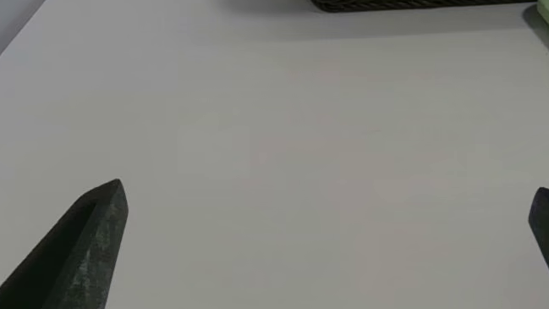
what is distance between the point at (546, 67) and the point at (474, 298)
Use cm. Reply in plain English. From the point at (546, 67) to the point at (474, 298) it is 21.4 cm.
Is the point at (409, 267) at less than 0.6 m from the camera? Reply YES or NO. YES
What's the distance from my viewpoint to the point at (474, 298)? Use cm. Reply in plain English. In this image, the depth of the point at (474, 298) is roughly 21.9 cm.
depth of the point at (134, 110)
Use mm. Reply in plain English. In this image, the depth of the point at (134, 110) is roughly 363 mm.
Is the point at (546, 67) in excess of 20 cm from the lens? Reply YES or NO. YES
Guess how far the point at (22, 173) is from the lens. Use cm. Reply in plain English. The z-distance from the camera to the point at (22, 173) is 31.5 cm.
